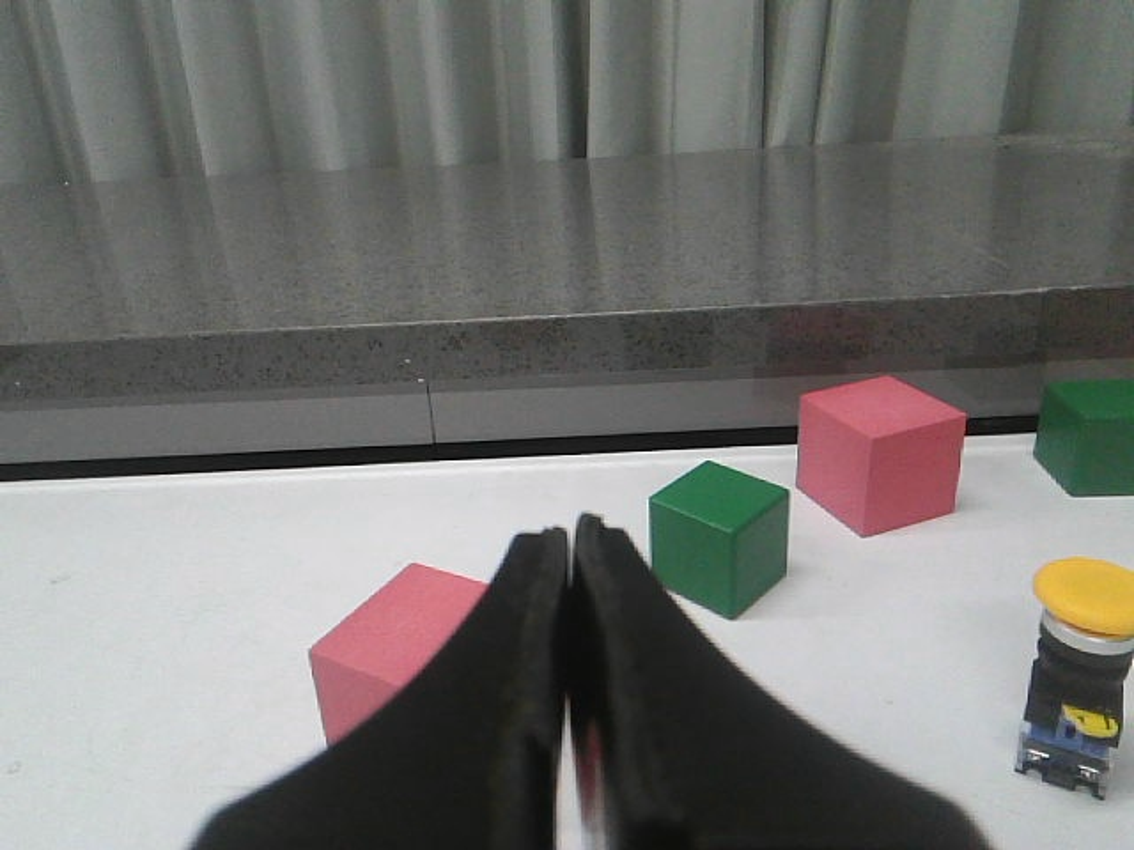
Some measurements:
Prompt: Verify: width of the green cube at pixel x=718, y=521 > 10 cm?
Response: no

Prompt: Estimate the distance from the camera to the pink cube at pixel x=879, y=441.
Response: Roughly 44.1 cm from the viewpoint.

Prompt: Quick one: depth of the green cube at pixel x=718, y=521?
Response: Its depth is about 39.4 cm.

